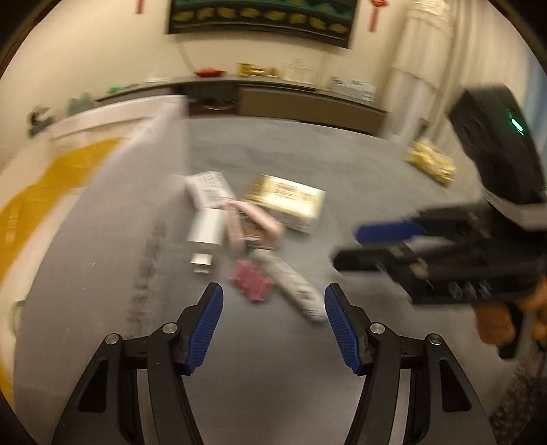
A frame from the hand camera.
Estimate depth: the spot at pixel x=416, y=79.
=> 40.9 inches.
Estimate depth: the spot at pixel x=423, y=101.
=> 46.0 inches.
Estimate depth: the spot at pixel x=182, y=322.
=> 3.2 inches.
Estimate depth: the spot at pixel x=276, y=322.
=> 6.1 inches.
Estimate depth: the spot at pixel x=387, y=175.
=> 14.2 inches.
